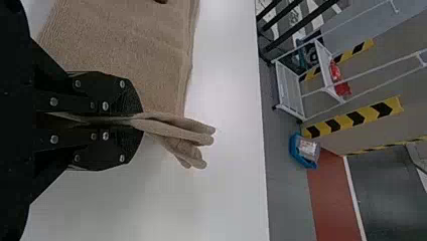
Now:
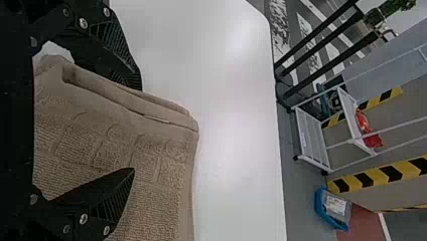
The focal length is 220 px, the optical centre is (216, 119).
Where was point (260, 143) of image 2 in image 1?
[242, 51]
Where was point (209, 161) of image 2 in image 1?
[202, 54]
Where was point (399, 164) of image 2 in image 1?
[362, 109]
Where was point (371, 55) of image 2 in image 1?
[348, 10]
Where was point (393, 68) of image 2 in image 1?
[367, 22]
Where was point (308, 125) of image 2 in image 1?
[287, 77]
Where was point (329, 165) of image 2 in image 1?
[304, 113]
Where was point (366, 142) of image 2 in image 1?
[336, 90]
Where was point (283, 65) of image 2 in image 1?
[264, 19]
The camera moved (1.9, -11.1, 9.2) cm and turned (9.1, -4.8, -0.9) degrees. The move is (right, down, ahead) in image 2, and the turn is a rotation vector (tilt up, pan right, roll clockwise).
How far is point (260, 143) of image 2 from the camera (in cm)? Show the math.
Match in image 1: (242, 51)
Lens distortion: small
With the camera's turn undone = (242, 51) rotated by (-9.1, 4.8, 0.9) degrees = (260, 88)
Parallax in y = 88 − 143 = -55 px
Pixels from centre = 88 − 119 = -31 px
Depth = (focal length × move down − pixels from centre × move ahead) / parallax = (220 × (-11.1) − (-31) × 9.2) / (-55) = (-2442 − (-285.2)) / (-55) = -2156.8 / (-55) = 39.2 cm
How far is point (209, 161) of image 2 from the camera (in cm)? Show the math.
Match in image 1: (202, 54)
Lens distortion: small
With the camera's turn undone = (202, 54) rotated by (-9.1, 4.8, 0.9) degrees = (221, 91)
Parallax in y = 91 − 161 = -70 px
Pixels from centre = 91 − 119 = -28 px
Depth = (focal length × move down − pixels from centre × move ahead) / parallax = (220 × (-11.1) − (-28) × 9.2) / (-70) = (-2442 − (-257.6)) / (-70) = -2184.4 / (-70) = 31.2 cm
